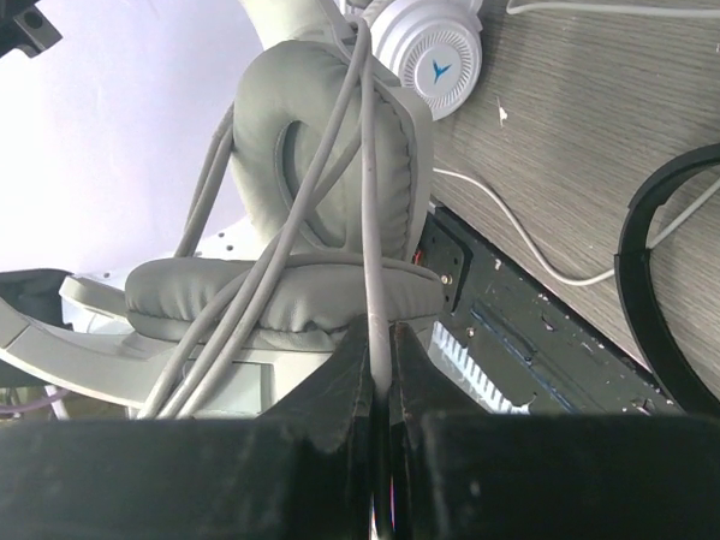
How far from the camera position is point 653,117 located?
10.90 inches

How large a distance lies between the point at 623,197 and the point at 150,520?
1.066 feet

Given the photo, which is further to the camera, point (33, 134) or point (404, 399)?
point (33, 134)

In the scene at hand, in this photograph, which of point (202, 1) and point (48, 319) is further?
point (202, 1)

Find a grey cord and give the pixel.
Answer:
[370,215]

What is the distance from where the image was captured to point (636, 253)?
283mm

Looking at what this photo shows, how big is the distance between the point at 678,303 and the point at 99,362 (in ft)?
0.92

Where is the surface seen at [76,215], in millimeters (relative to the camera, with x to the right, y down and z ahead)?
(-371, -71, 703)

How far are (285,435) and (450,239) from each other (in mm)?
442

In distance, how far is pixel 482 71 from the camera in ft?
1.34

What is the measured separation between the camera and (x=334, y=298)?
147mm

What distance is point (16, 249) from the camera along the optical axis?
2.285ft

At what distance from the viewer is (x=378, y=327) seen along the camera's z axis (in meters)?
0.13

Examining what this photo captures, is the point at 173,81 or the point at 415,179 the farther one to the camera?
the point at 173,81

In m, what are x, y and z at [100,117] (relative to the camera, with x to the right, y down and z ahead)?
(-0.317, -0.187, 0.656)

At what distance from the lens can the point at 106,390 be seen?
0.522ft

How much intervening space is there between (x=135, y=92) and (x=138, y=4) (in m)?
0.10

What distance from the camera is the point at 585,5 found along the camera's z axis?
309 millimetres
